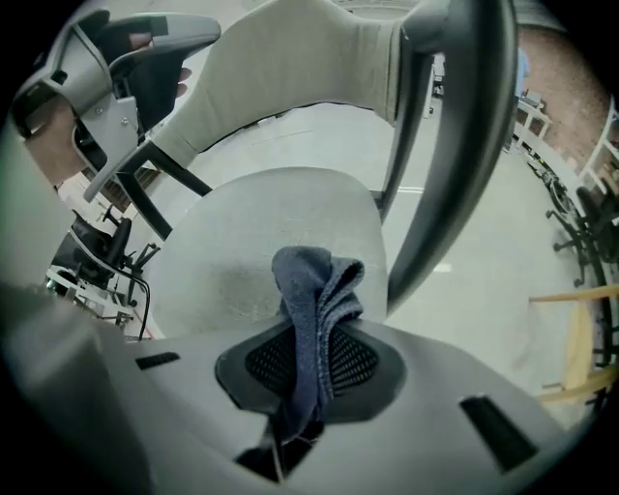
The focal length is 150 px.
The distance separating the surface at (243,152) and the surface at (273,126) is roughly 0.94 metres.
Taking the surface at (232,116) as the reference, the surface at (243,152) is farther away by 1.47 metres.
The depth of the surface at (273,126) is 2.14 metres.
The distance between the lens and the surface at (262,131) is 2.09 metres.
The straight-line distance between the surface at (380,122) and the surface at (262,131) is 1.90 metres.
The actual distance between the surface at (263,159) and the surface at (232,116) is close to 1.37 metres.
The surface at (263,159) has a depth from the camera of 1.45 metres.
The depth of the surface at (380,122) is 1.45 metres.
